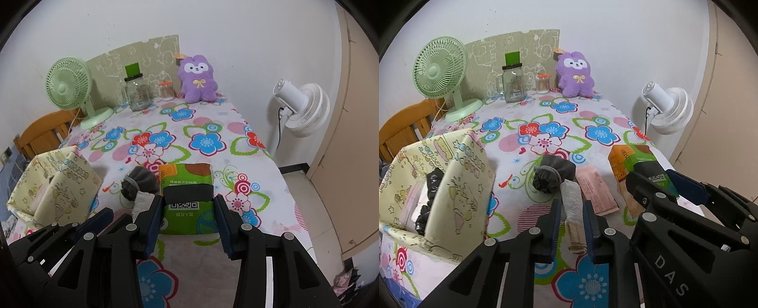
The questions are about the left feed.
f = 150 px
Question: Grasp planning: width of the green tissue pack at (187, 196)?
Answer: 3.8 cm.

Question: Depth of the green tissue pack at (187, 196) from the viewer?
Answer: 11.4 cm.

